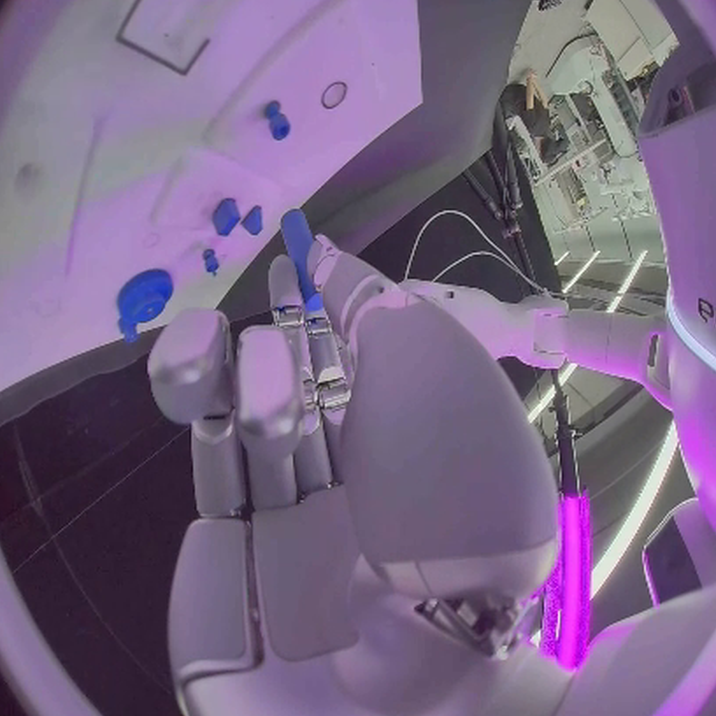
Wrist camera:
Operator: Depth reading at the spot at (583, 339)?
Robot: About 298 mm from the camera.
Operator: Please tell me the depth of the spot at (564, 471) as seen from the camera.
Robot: Estimated at 444 mm.
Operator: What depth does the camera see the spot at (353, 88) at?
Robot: 139 mm.
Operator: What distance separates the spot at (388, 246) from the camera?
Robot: About 673 mm.
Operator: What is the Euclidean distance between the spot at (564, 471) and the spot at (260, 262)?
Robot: Straight line: 782 mm.
